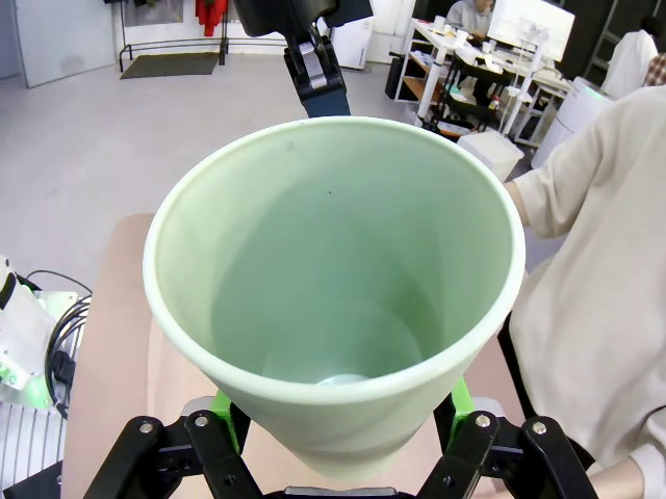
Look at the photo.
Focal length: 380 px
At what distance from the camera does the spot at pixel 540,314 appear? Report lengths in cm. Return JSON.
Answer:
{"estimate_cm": 48.6}
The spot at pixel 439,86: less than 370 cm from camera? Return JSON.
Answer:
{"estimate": true}
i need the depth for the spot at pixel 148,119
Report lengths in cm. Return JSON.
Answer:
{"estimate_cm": 229.2}
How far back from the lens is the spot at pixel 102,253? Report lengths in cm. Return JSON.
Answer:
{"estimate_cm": 152.3}
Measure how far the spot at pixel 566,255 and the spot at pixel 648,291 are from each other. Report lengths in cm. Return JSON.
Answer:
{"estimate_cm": 15.3}
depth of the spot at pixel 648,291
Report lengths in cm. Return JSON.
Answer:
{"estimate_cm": 30.5}
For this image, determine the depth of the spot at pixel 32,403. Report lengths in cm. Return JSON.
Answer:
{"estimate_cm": 45.1}
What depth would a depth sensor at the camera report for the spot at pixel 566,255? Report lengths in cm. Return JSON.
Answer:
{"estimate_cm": 45.2}
